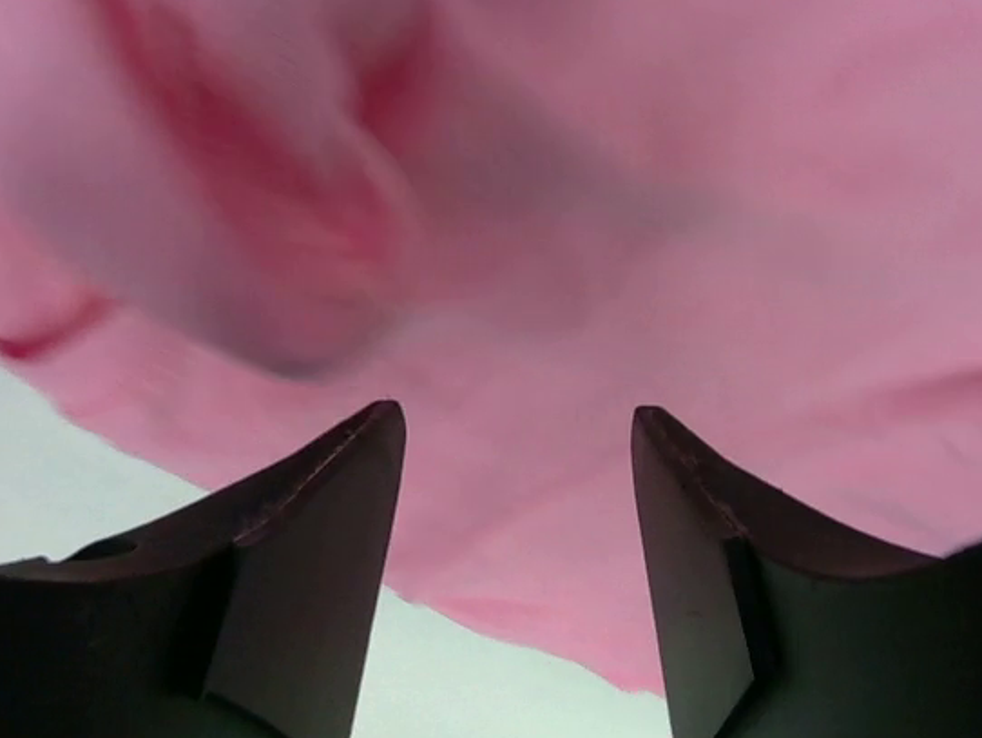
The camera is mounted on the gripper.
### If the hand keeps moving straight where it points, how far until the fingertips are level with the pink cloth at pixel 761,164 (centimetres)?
The pink cloth at pixel 761,164: 5.1 cm.

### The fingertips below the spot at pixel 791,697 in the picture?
No.

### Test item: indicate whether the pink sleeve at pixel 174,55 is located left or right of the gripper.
For the pink sleeve at pixel 174,55, it's left.

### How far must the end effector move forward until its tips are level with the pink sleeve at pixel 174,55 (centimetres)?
5.0 cm ahead.

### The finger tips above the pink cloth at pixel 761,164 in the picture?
No.

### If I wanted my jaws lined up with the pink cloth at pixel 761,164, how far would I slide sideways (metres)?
Just about 0.055 m right.

